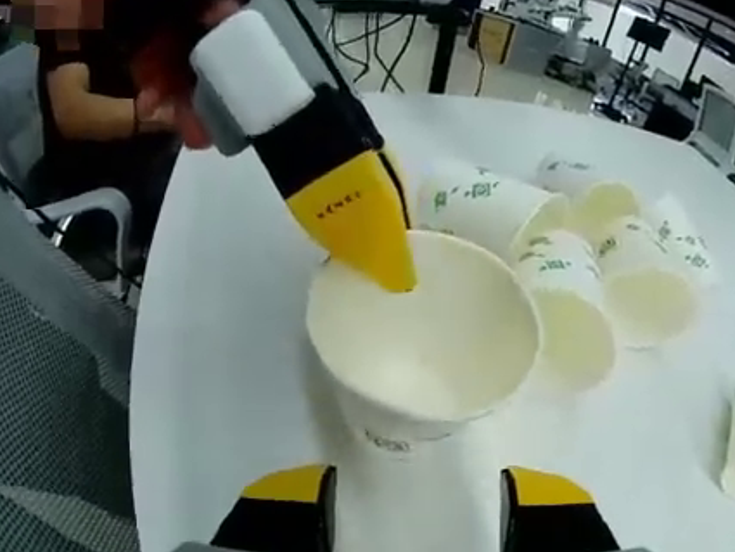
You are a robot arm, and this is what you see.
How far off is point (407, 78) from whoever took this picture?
About 297.2 cm.

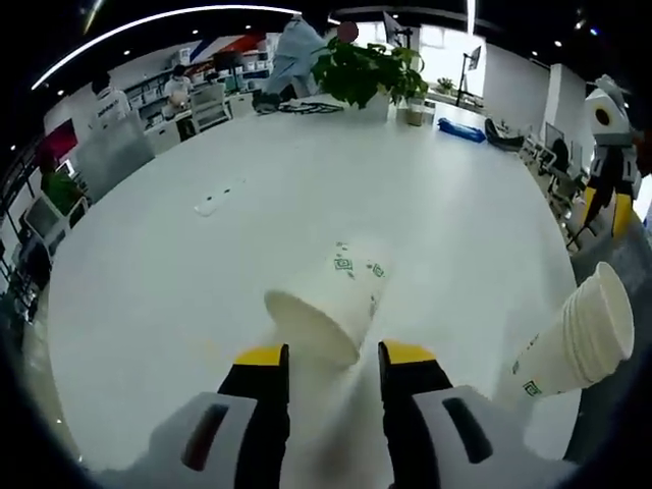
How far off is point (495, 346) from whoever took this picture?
About 13.9 cm.

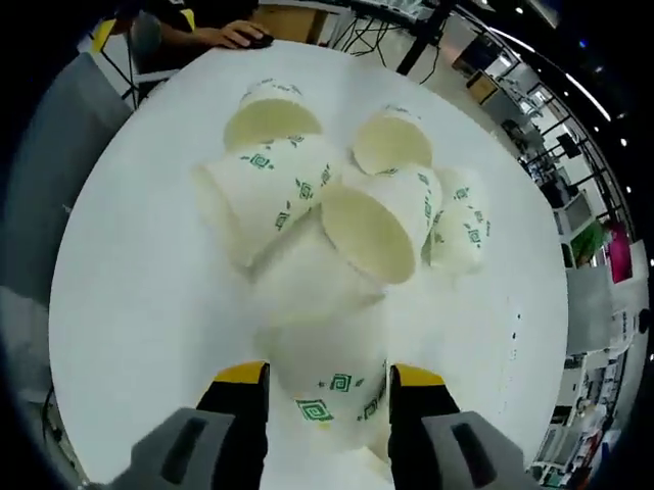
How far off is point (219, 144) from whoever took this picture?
About 16.5 cm.

